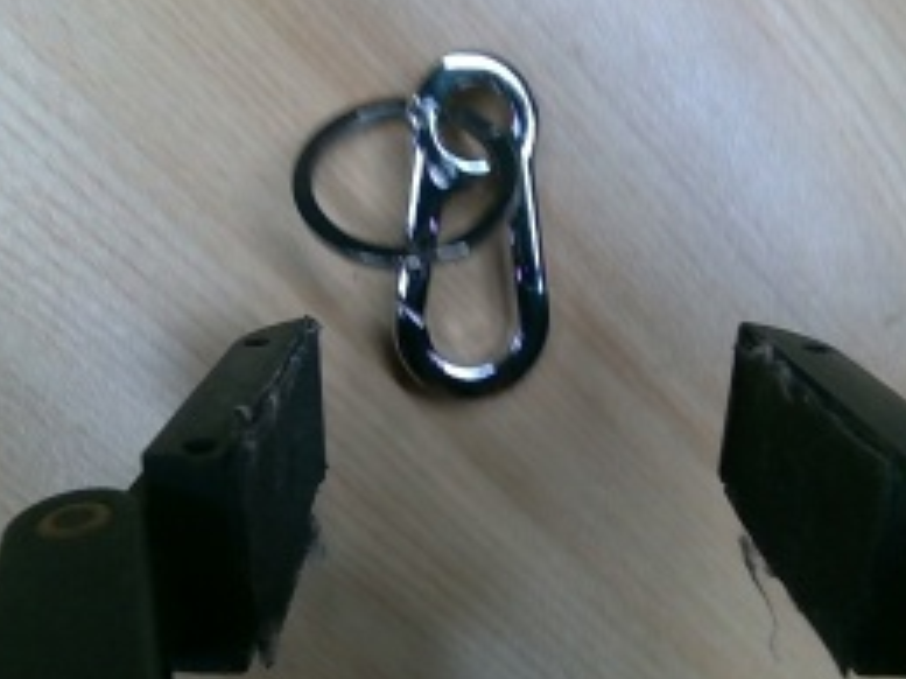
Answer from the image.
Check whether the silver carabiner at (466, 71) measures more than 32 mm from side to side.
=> no
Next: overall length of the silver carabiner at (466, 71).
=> 49 mm
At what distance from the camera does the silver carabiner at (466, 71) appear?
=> 109 mm
